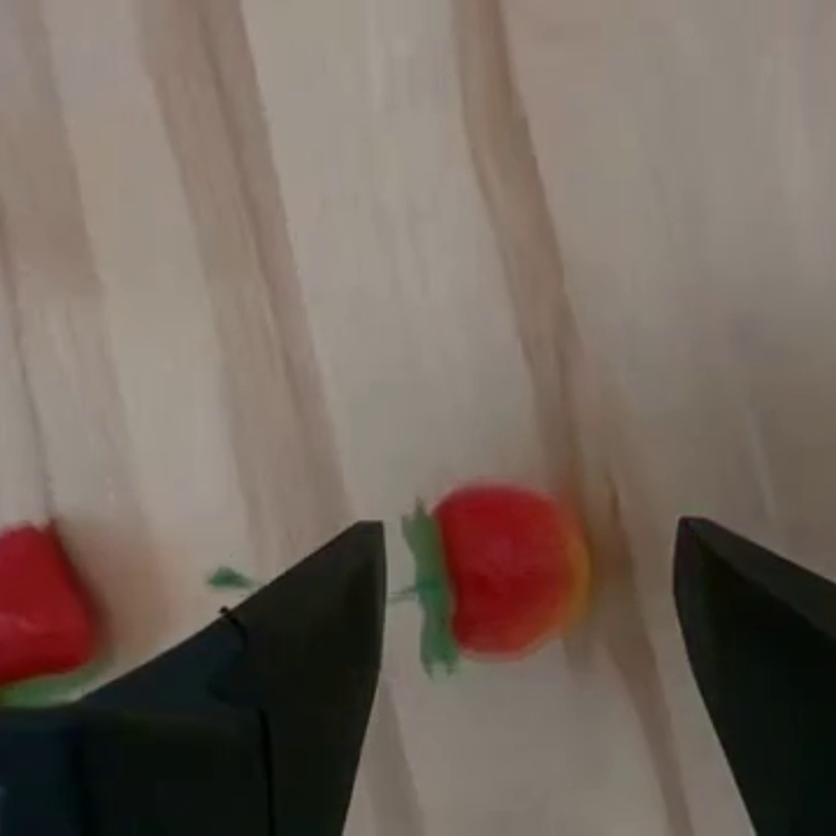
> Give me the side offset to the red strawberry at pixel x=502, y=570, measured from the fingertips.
Left: 0.4 cm.
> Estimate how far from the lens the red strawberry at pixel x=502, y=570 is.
10.8 cm.
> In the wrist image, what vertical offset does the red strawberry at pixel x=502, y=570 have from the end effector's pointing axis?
Down: 0.2 cm.
